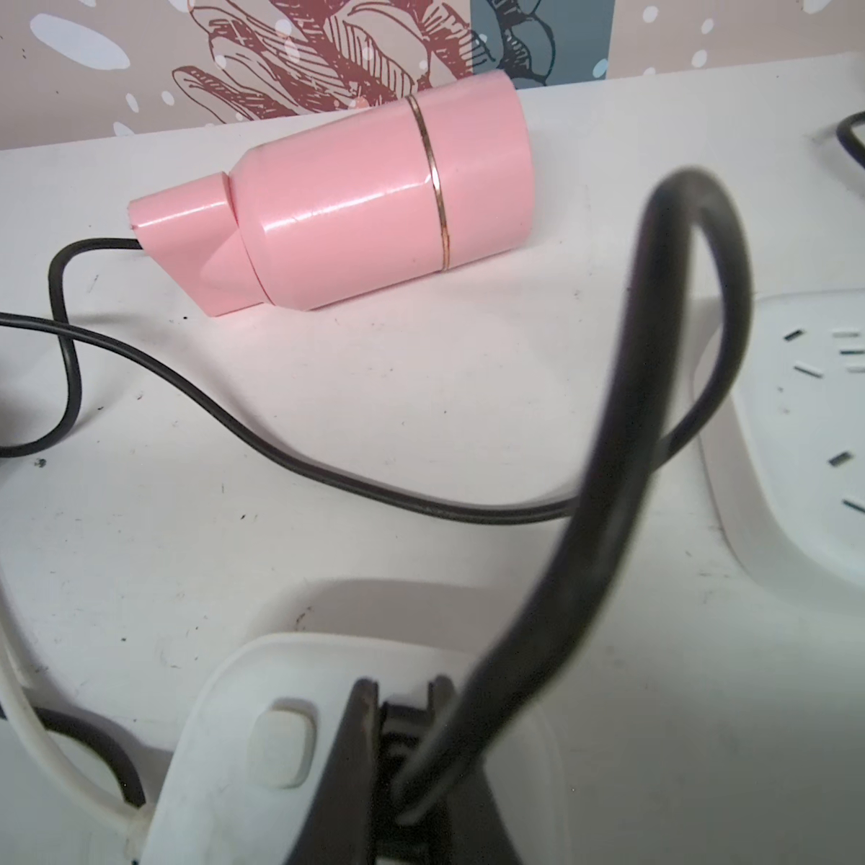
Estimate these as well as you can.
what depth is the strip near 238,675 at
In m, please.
About 0.130 m from the camera.
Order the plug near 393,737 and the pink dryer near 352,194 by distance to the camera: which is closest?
The plug is closer.
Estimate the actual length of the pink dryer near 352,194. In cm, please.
15.5 cm.
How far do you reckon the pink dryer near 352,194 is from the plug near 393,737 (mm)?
The distance is about 171 mm.
